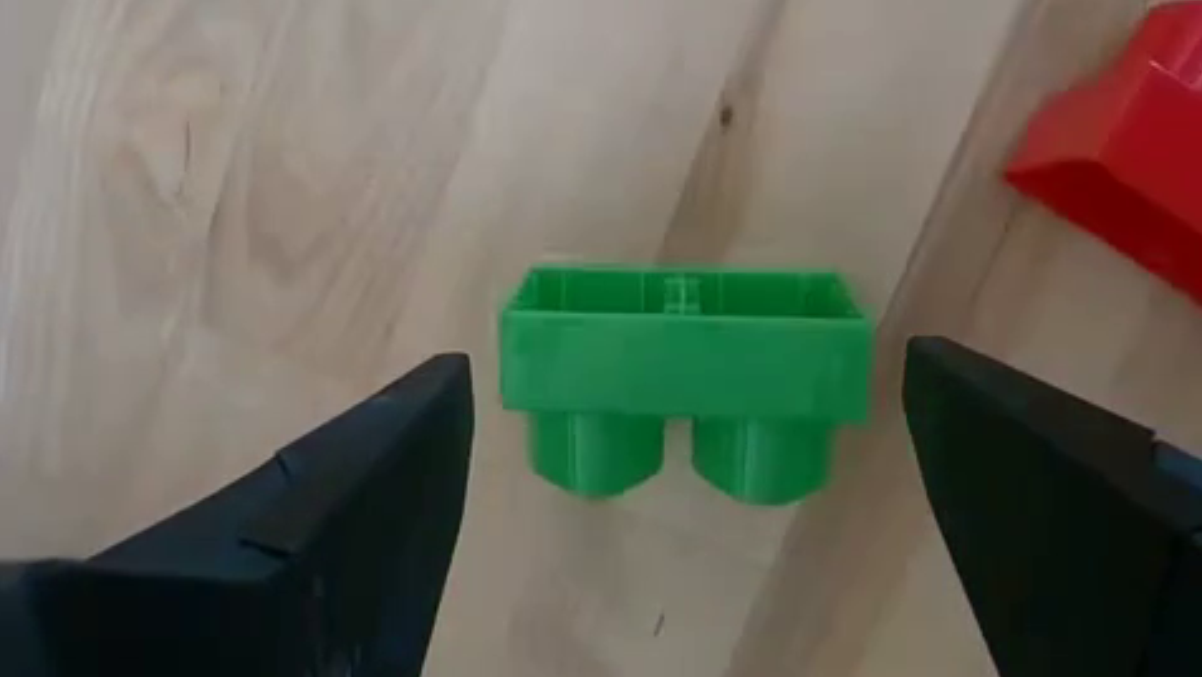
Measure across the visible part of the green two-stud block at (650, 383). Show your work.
Real size ~ 5.7 cm
Edge pixels: (499, 379), (868, 391)
Size in pixels = sqrt((868 - 499)**2 + (391 - 379)**2) = 369 px
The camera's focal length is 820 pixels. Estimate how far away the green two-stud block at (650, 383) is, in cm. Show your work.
Depth = focal length * real size / size in pixels = 820 * 5.7 / 369 = 12.7 cm
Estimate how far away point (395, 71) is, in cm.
16.5
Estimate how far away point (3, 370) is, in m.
0.182
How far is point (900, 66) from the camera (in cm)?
15.6
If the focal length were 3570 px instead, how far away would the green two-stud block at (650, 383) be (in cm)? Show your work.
Depth = focal length * real size / size in pixels = 3570 * 5.7 / 369 = 55.1 cm
